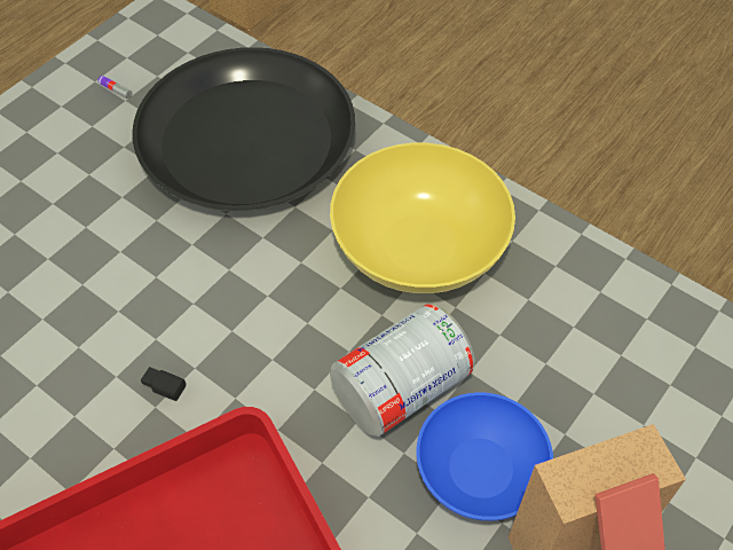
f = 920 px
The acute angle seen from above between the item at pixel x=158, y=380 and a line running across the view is 24°.
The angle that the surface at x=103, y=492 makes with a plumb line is 0°.
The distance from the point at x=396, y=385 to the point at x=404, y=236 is 8.4in.
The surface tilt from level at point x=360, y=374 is 3°.
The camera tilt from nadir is 35°.
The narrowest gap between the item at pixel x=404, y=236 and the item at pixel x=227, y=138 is 1.2in.
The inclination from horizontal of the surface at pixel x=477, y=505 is 36°.
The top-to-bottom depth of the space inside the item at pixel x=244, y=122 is 1.0in.
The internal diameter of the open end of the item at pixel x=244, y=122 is 9.0in.
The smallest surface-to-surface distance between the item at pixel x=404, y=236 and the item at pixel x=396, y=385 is 0.7in.
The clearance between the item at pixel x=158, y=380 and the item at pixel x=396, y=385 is 5.3in.
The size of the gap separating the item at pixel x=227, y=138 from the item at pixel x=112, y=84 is 1.6in.
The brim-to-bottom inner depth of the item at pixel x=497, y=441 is 1.2in.
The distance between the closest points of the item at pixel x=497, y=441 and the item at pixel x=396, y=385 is 0.3in.
